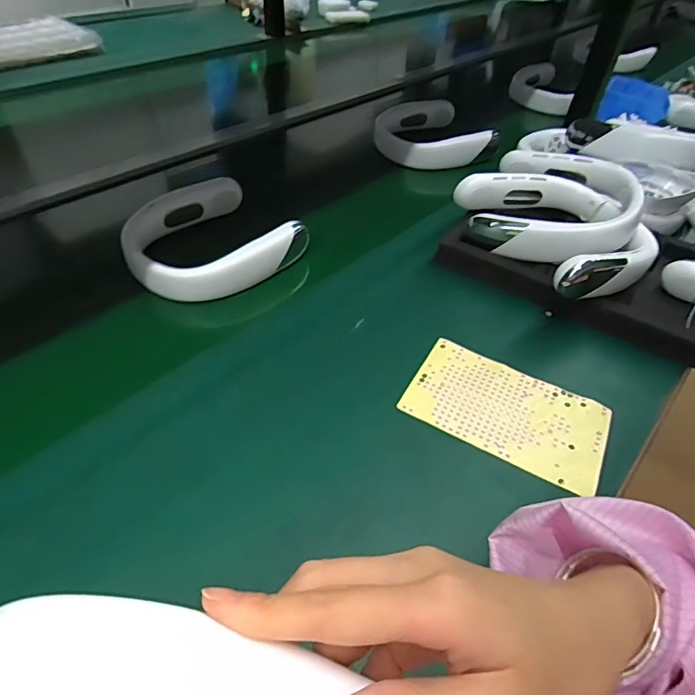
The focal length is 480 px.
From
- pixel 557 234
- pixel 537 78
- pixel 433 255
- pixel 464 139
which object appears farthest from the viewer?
pixel 537 78

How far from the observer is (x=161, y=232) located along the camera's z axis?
2.111 ft

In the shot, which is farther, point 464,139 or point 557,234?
point 464,139

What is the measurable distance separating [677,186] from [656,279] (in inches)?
7.54

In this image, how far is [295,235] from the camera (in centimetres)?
61.7

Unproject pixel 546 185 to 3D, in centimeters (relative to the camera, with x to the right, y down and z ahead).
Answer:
(28.2, -23.0, 68.8)

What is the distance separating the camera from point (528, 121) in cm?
111.7

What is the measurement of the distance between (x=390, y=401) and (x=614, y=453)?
12.66 inches

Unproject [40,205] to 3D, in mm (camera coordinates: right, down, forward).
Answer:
(-517, -239, 816)

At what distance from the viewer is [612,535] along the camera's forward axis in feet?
0.890

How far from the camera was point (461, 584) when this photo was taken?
0.533 feet

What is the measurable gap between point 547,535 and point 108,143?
172.2cm

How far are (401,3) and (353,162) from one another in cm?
55.5

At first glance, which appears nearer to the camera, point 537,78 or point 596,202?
point 596,202

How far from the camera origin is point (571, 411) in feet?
1.592

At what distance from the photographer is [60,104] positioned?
4.650 feet

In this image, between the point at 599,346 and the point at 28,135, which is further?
the point at 28,135

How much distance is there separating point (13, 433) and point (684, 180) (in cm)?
86.8

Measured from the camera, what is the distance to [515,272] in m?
0.600

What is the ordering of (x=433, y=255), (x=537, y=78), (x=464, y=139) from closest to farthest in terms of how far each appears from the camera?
1. (x=433, y=255)
2. (x=464, y=139)
3. (x=537, y=78)

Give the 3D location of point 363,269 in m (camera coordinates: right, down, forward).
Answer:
(0.022, -0.105, 0.654)

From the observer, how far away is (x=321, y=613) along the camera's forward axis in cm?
15.5

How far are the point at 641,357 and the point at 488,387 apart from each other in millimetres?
215
